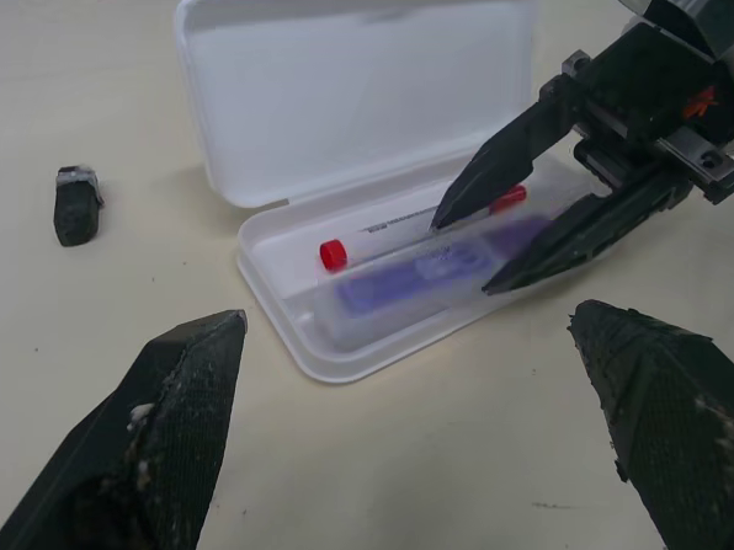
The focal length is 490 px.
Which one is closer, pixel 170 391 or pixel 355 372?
pixel 170 391

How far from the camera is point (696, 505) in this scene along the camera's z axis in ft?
0.210

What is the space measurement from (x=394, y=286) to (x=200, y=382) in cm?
15.7

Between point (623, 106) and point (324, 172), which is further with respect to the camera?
point (324, 172)

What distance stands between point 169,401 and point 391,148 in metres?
0.225

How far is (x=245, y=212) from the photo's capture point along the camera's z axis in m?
0.269

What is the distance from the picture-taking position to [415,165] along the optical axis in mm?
282

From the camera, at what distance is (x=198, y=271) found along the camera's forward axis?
0.240 meters

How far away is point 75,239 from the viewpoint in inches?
9.20

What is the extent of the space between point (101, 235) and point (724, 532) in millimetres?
265

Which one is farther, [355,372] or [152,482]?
[355,372]

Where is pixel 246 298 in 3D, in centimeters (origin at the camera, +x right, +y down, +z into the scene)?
(-5.6, 1.1, 22.8)

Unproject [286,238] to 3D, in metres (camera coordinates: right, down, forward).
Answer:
(-0.041, -0.019, 0.250)

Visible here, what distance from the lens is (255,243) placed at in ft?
0.805

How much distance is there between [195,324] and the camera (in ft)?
0.298

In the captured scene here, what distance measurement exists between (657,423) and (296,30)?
0.214 m

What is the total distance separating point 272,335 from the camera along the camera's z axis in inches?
8.46

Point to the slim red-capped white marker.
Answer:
(413,227)
